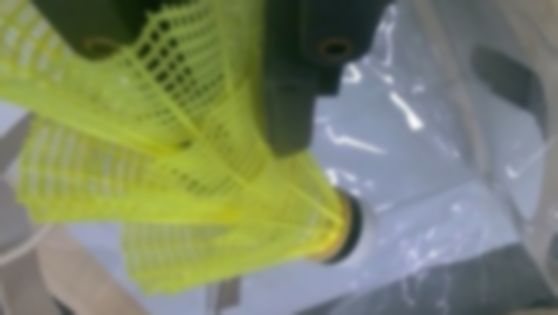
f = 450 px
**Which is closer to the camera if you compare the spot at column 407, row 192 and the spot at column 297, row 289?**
spot at column 407, row 192

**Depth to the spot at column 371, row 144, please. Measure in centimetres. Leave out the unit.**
33.3

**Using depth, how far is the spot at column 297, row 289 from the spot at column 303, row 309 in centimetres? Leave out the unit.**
3.1

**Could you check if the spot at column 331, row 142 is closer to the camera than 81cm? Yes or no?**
Yes.

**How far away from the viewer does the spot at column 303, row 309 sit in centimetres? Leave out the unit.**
43.9

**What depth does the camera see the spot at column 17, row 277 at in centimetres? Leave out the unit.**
20.0

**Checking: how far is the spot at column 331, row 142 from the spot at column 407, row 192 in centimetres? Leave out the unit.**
7.9

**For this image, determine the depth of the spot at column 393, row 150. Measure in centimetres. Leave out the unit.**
33.6

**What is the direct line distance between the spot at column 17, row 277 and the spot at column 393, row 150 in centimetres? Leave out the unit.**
25.1

